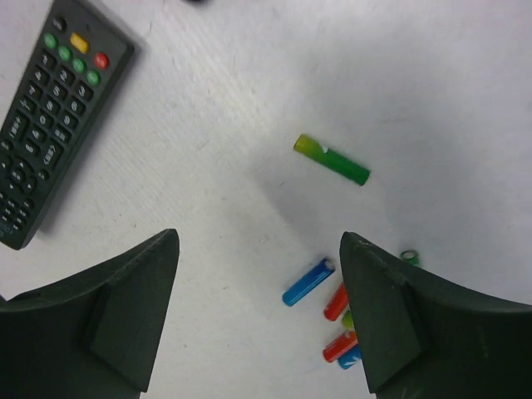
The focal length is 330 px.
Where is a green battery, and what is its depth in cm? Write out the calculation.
Pixel: (307, 145)
Opposite edges: (297, 141), (367, 179)
Apparent span = sqrt((367 - 297)^2 + (179 - 141)^2) = 80 px
True span: about 4.4 cm
Depth = focal length * true span / apparent span = 330 * 4.4 / 80 = 18.2 cm
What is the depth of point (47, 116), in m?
0.194
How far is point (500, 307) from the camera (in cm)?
6.5
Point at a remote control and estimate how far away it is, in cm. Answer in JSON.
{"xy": [80, 57], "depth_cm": 17.8}
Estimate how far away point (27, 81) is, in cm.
18.9
